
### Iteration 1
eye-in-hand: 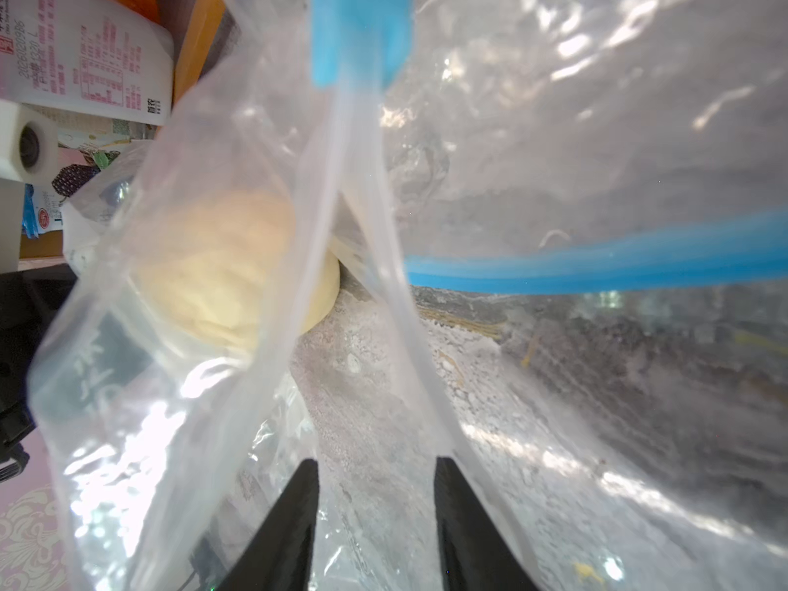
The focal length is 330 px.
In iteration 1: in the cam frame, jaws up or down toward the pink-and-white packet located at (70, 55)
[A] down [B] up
[B] up

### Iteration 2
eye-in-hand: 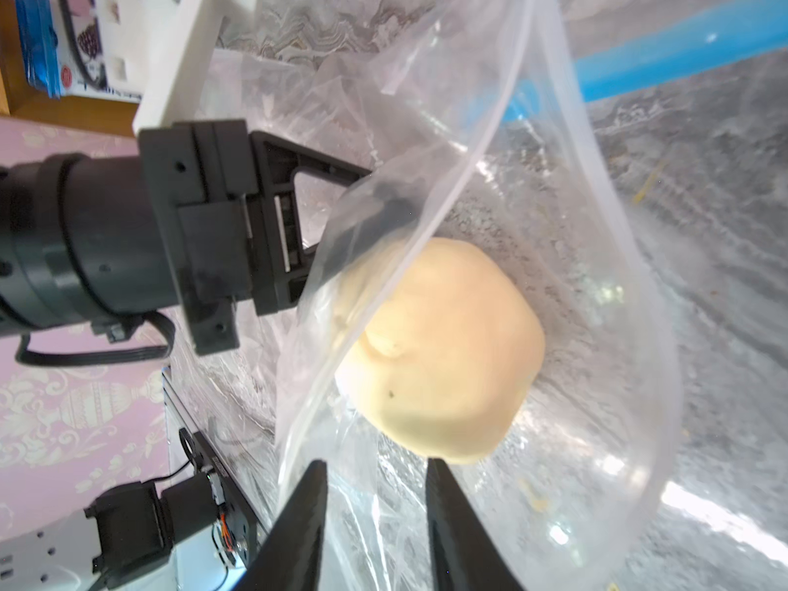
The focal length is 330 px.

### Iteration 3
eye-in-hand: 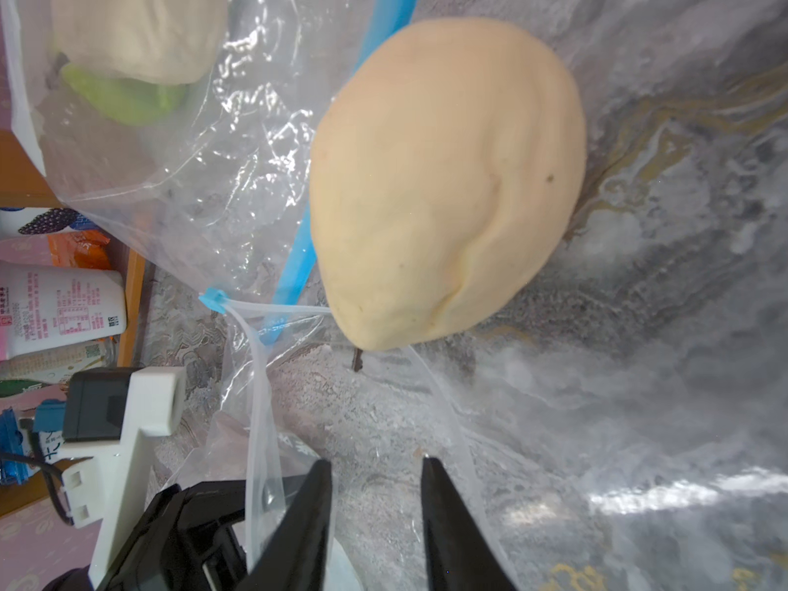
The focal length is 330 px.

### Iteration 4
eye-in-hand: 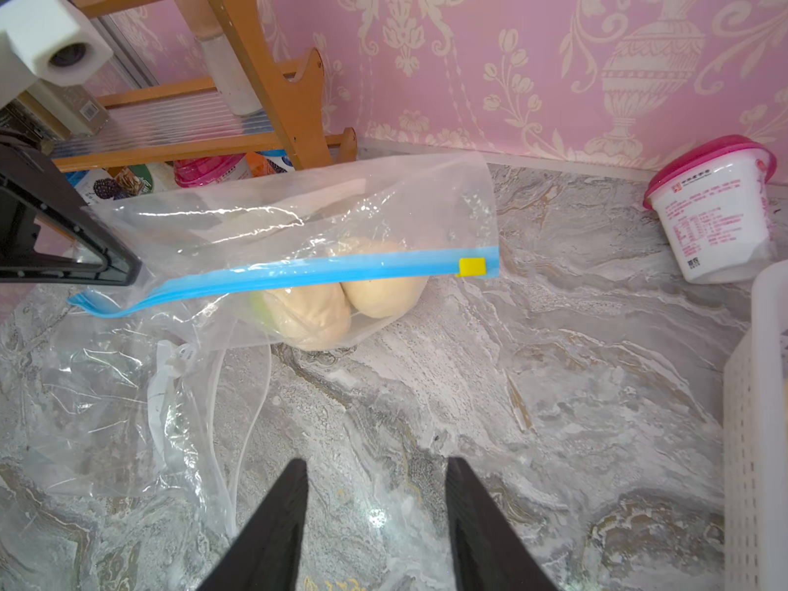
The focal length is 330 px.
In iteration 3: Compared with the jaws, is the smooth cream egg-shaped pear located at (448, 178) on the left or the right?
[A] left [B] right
[B] right
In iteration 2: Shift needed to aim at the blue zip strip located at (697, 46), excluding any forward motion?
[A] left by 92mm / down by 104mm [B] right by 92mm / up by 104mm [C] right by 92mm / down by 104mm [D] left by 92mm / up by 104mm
[B] right by 92mm / up by 104mm
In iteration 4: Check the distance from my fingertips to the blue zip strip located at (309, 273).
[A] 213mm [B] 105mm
[B] 105mm
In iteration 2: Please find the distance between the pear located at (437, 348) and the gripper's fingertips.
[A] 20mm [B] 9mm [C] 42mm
[C] 42mm
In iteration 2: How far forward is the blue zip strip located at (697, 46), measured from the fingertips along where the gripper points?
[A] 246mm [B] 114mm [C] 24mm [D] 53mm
[D] 53mm
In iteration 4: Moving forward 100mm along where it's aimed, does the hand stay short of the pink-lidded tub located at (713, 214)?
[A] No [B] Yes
[B] Yes
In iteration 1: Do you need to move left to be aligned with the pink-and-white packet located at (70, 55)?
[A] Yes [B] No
[A] Yes
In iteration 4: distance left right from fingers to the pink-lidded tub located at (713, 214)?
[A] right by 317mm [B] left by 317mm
[A] right by 317mm
